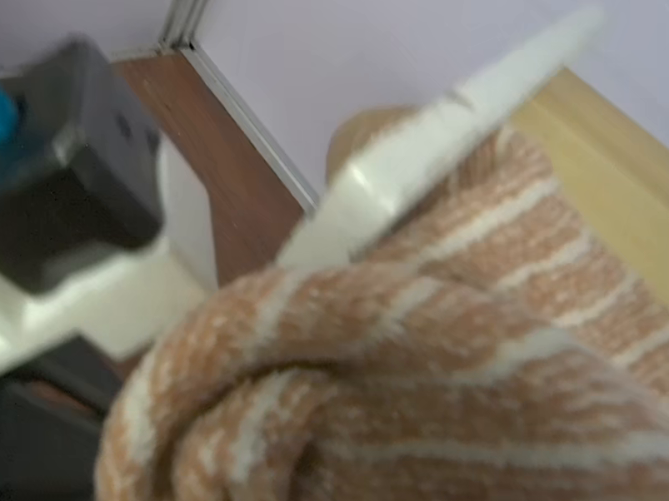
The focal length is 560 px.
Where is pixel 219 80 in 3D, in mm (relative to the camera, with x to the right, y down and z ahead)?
(-149, -211, 721)

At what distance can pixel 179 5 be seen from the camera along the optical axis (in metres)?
0.700

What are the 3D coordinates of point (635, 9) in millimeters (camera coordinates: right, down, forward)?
(209, -169, 481)

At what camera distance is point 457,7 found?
0.540 meters

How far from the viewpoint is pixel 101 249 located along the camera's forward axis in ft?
0.298

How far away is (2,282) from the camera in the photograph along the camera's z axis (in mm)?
89

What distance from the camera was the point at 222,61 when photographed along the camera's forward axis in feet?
2.335

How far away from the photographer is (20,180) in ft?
0.255

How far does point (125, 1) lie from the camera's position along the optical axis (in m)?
0.634

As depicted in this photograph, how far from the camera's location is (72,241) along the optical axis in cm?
8.8

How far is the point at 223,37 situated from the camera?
695 mm
